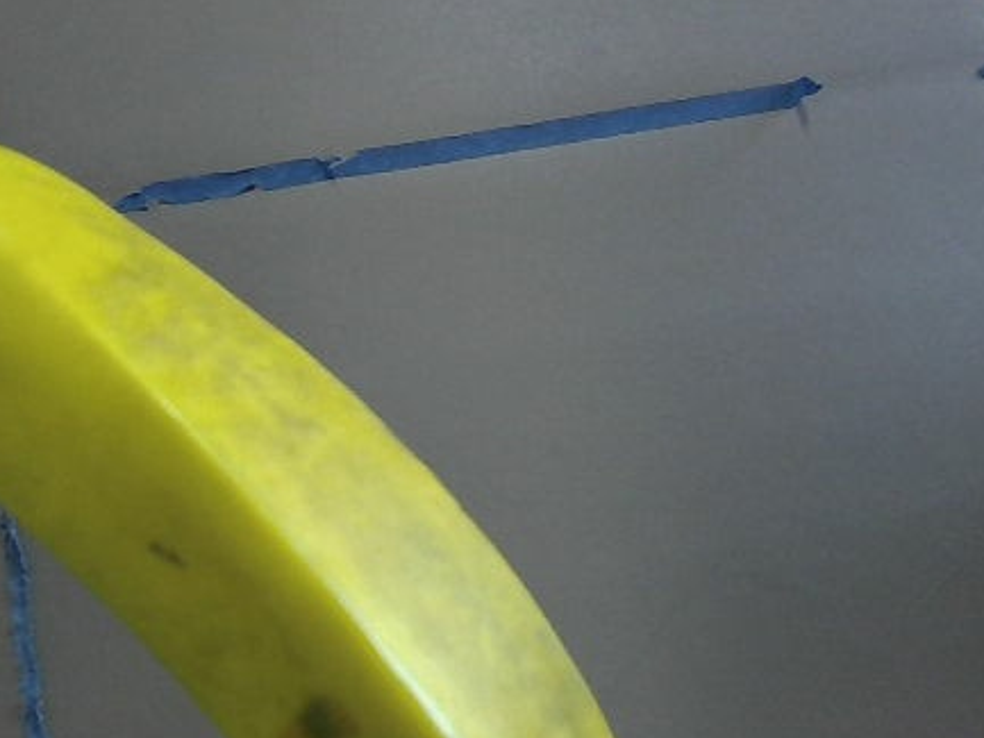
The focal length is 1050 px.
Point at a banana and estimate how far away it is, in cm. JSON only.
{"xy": [376, 661], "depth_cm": 10.3}
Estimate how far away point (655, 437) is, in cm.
37.4
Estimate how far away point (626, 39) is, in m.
0.401
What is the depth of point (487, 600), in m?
0.118
